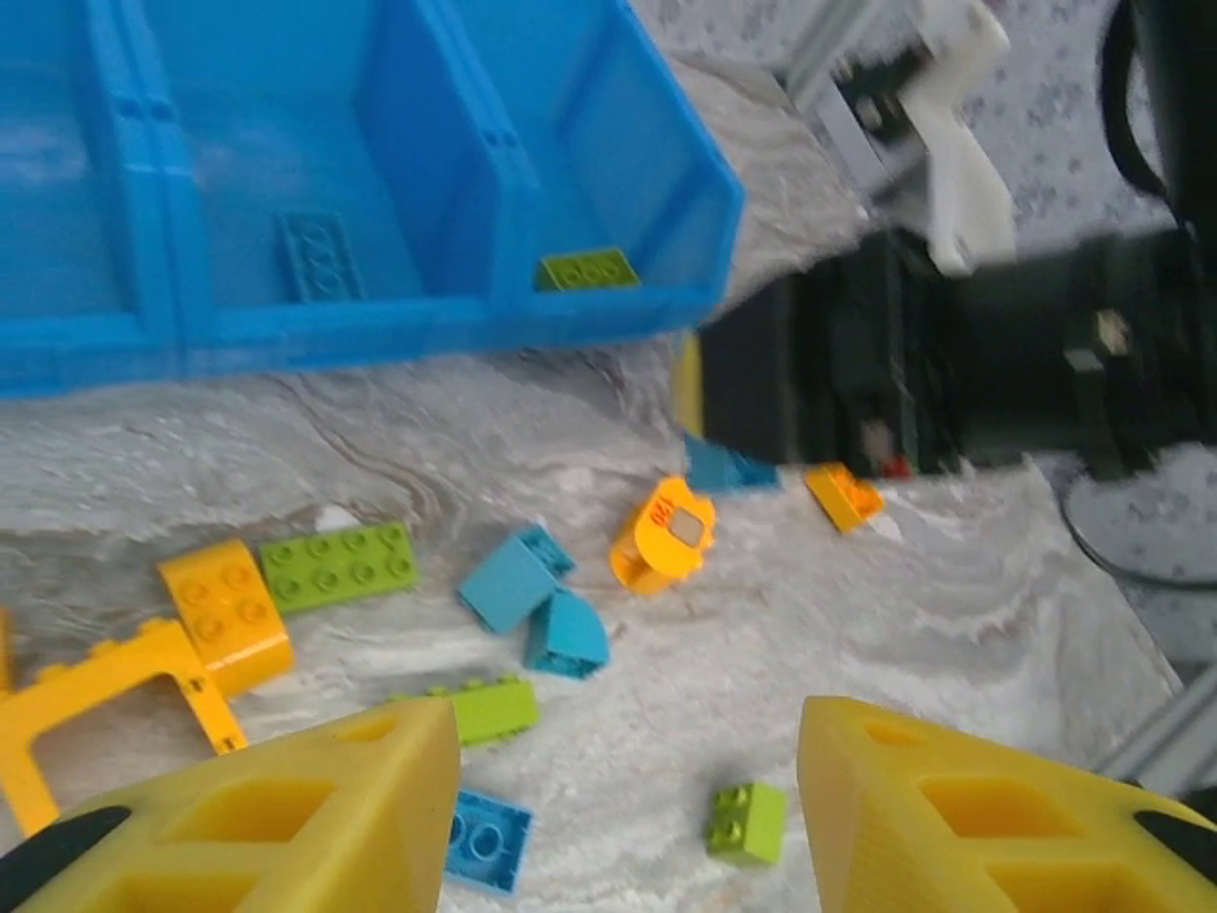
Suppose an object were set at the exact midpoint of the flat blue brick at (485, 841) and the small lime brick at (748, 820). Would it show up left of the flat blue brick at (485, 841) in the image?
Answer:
No.
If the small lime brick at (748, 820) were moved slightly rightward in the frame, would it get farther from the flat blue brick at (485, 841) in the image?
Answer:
Yes.
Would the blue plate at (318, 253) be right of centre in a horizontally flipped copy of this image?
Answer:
Yes.
